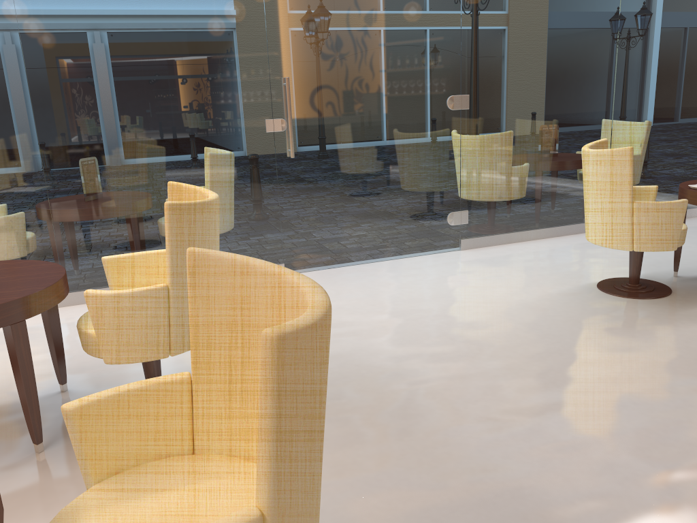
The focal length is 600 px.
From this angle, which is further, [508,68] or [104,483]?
[508,68]

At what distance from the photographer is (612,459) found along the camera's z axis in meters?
2.31

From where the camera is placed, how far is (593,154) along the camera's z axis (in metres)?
3.89

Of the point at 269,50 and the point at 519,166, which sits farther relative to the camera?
the point at 519,166

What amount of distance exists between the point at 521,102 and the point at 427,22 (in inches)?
44.8

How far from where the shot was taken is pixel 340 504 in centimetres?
213

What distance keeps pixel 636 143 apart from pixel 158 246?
456cm

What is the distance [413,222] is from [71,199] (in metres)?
2.71

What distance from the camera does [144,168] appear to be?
14.4 feet

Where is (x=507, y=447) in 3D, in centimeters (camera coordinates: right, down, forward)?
(64, 74, 242)

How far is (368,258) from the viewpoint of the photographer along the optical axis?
204 inches

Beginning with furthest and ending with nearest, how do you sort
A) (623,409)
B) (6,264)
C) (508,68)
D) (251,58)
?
(508,68) → (251,58) → (6,264) → (623,409)

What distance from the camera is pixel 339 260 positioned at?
5.09 meters

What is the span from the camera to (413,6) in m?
4.80

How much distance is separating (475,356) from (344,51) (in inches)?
105

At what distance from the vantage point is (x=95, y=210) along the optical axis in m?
4.34

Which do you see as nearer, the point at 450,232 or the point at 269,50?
the point at 269,50

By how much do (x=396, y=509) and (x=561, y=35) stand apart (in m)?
4.63

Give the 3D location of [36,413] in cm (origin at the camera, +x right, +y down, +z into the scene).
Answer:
(-129, 63, 249)

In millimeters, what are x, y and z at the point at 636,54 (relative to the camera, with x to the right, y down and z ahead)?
(2689, -1931, 5644)

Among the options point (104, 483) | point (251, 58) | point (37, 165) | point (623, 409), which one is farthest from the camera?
point (251, 58)

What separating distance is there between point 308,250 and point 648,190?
8.52 feet

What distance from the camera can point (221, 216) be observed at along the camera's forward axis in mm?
4658
